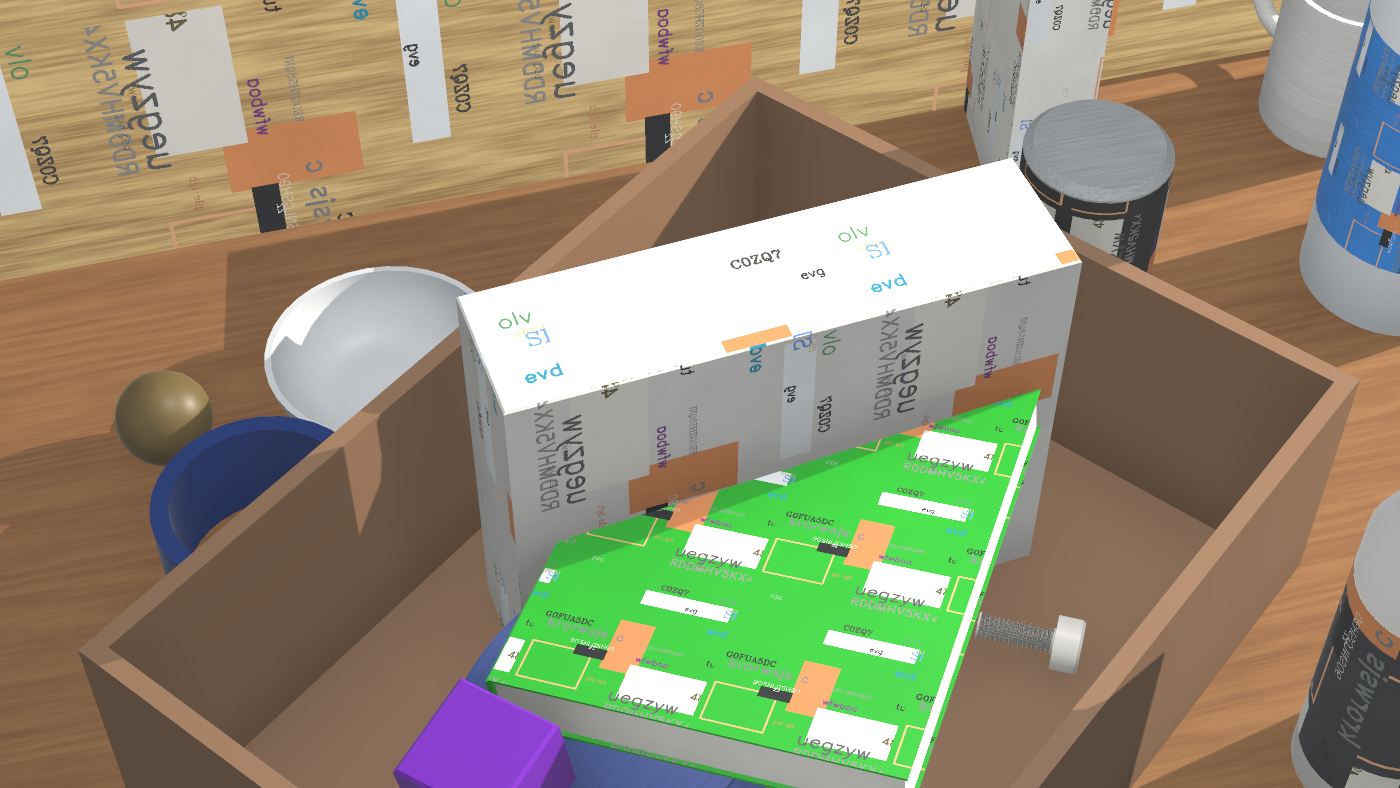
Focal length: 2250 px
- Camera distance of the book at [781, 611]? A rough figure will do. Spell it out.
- Eighty-two centimetres
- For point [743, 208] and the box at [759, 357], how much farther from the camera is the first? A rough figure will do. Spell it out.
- Twenty-three centimetres
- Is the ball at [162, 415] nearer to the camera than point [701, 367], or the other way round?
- Point [701, 367]
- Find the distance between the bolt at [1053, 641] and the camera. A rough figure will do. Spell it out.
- Ninety-three centimetres
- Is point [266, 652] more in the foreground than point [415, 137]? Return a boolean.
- True
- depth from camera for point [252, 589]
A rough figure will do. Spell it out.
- Eighty-six centimetres
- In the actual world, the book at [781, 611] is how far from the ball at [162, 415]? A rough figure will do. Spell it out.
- Thirty-two centimetres
